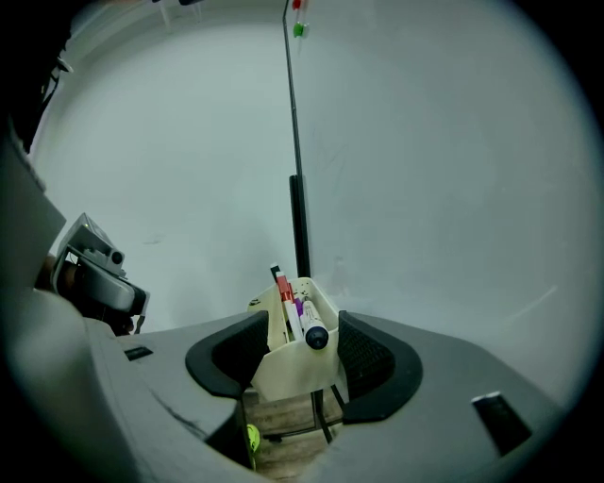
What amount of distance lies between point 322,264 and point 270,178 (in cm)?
57.1

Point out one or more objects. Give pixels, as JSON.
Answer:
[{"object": "tray", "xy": [283, 368]}]

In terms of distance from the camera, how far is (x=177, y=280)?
1.791 ft

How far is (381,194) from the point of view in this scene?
2.39 inches

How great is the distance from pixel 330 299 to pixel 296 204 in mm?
149

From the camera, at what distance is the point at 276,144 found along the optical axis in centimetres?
59.8

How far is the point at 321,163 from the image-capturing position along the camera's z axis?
127 mm

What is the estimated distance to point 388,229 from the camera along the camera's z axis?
6.0 centimetres

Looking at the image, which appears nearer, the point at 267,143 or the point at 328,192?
the point at 328,192

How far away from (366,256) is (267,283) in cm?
65.1

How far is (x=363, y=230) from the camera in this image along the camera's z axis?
0.260 ft

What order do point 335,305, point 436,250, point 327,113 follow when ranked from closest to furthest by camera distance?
point 436,250 < point 327,113 < point 335,305

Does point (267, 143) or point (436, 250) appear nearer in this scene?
point (436, 250)

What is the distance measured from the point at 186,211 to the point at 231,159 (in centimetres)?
31.2

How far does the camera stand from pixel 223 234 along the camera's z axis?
23.11 inches

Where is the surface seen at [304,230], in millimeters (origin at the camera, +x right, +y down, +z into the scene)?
(2, -15, 221)

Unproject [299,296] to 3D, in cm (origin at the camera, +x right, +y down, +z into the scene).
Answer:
(-0.6, 9.3, 22.5)

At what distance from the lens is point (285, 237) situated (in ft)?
2.162
